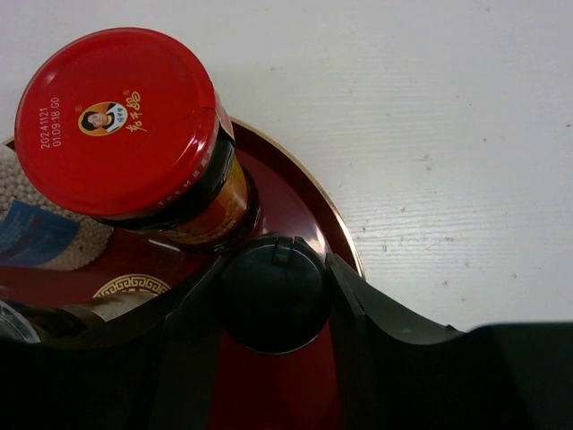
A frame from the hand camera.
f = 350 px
From this vantage point, how far off is the small black-capped bottle at (273, 300)? I need it in centimetres.
Depth: 12.1 centimeters.
What's the depth to the red-lidded jar at (121, 121)? I need it in centimetres.
About 11.0 centimeters from the camera.
The spot at pixel (546, 246) is further than the spot at pixel (4, 163) by how much? I need it in centimetres.
By about 7.7 centimeters.
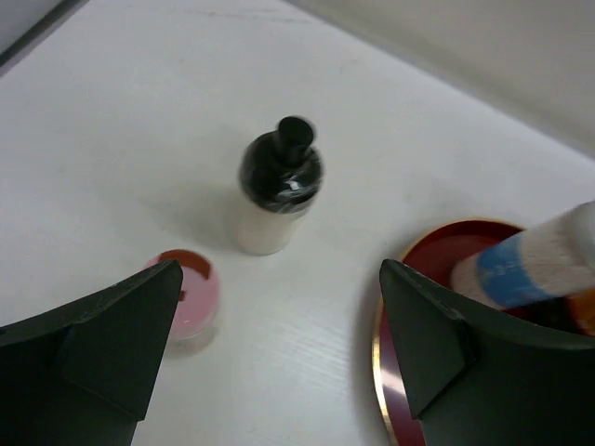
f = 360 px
From this vantage point, how far off is the pink-lidded jar at (190, 293)? I need it in centimetres.
Depth: 20.9 centimeters.
What's the depth to the spot at pixel (122, 20)? I need it in centimetres.
About 40.7 centimeters from the camera.
The black-capped pale bottle at (279, 186) is further than the spot at pixel (470, 310) by how much? I need it in centimetres.
By about 15.3 centimeters.
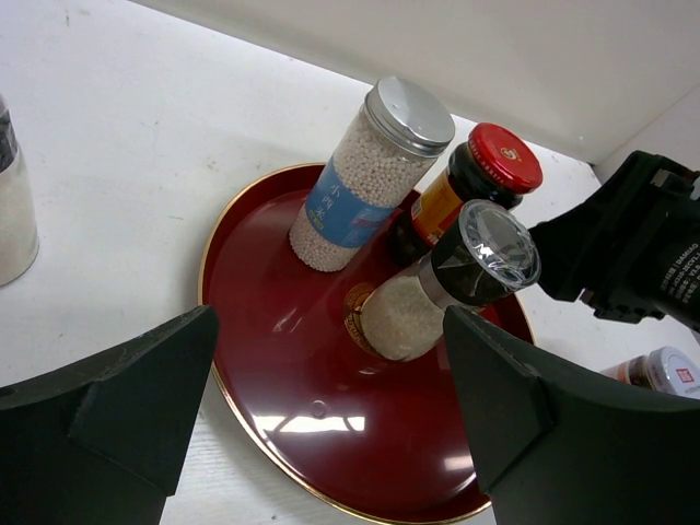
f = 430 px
From this vantage point, how far off is the grinder at (448, 284)? I need it in centimetres.
Depth: 26.4 centimeters.
What's the depth to the red label at (688, 375)? I need it in centimetres.
About 35.7 centimeters from the camera.
